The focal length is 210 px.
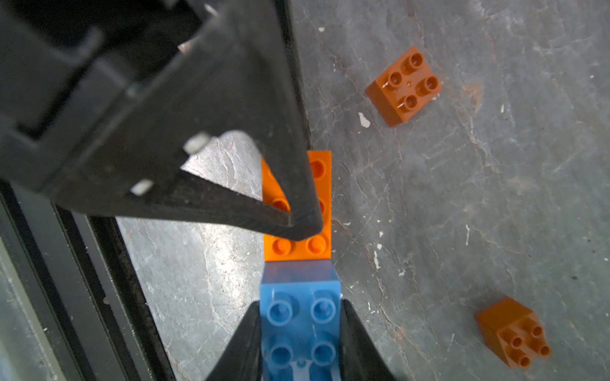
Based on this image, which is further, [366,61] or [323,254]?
[366,61]

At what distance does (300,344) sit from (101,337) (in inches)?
6.65

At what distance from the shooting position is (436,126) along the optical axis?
0.157 m

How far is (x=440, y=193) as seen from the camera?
162 millimetres

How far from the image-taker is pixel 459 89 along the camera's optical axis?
0.155 meters

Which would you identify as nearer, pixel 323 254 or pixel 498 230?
pixel 323 254

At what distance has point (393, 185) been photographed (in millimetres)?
159

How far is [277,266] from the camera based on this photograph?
9.5cm

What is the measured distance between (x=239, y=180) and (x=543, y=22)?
0.243 metres

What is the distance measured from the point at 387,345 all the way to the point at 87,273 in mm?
231

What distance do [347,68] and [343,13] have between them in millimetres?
33

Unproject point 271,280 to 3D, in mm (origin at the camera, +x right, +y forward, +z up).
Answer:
(-11, 85, -33)

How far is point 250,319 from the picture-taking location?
0.080 metres

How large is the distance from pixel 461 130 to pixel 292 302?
0.166 m

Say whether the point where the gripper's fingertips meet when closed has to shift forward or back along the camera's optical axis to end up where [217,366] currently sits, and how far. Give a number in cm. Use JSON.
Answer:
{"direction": "back", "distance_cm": 3.3}

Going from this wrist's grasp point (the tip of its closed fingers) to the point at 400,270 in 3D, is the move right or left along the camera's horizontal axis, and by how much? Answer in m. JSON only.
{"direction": "right", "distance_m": 0.078}

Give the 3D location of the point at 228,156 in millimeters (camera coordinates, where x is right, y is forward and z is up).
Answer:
(-50, 150, 22)

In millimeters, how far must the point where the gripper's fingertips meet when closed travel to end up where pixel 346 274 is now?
78

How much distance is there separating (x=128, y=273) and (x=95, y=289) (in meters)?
0.022

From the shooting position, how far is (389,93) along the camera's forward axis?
13.4 cm

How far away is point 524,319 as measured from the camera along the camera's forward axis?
15.6 centimetres

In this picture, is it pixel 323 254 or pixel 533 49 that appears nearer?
pixel 323 254

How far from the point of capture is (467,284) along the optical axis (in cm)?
17.1

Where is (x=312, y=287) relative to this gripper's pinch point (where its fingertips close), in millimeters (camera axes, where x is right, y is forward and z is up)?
(5, -13, 16)

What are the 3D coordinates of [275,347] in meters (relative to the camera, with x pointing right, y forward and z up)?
(-0.009, 0.079, -0.055)
